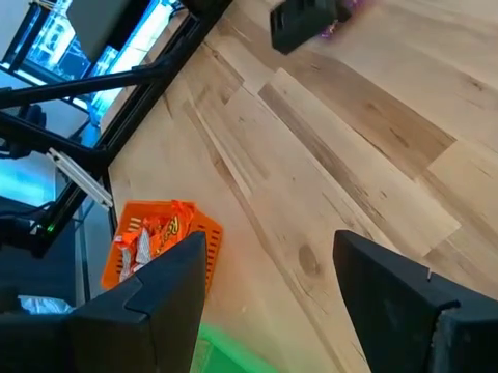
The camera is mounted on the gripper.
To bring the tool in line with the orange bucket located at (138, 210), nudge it left.
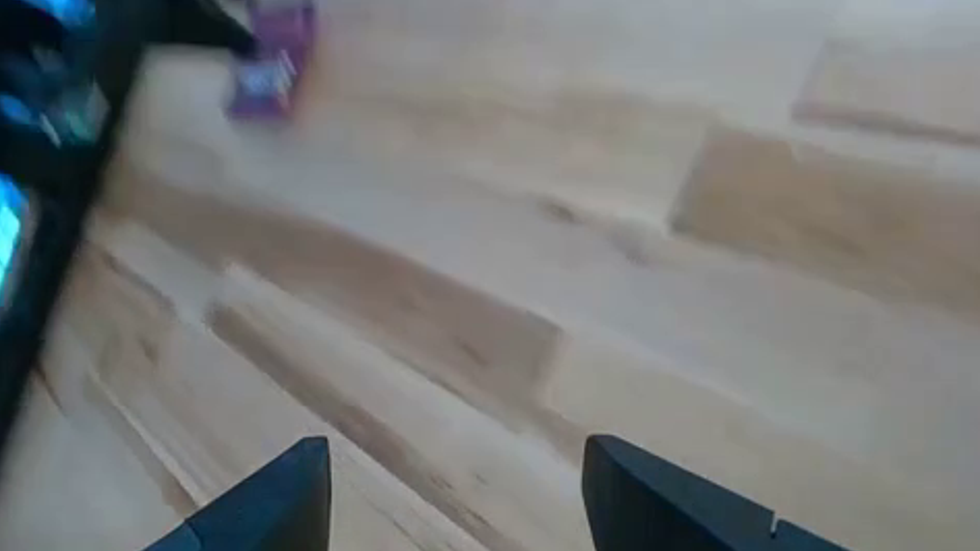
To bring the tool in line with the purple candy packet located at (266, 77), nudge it left.
